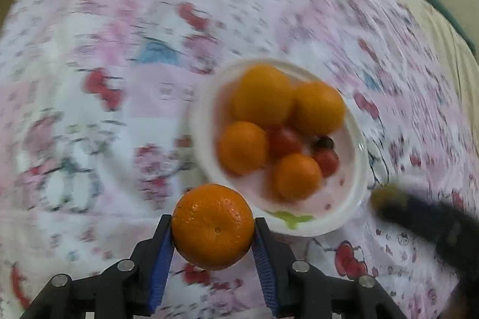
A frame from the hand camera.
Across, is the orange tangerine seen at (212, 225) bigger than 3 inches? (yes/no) No.
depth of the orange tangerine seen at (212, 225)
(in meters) I'd estimate 0.098 meters.
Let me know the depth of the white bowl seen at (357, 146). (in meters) The camera is 0.226 meters from the white bowl seen at (357, 146).
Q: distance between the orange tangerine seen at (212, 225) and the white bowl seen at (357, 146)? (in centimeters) Approximately 21.6 centimeters.
